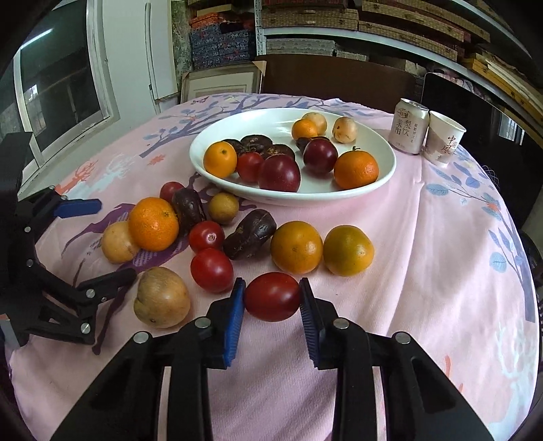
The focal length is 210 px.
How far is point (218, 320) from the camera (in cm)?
8.2
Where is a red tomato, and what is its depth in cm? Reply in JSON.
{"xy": [272, 296], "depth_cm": 10.7}
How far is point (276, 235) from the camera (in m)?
0.141
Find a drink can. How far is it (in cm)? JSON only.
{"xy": [408, 125], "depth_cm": 25.6}
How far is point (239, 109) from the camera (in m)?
0.442
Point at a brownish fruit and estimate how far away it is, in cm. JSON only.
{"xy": [162, 296], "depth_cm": 10.7}
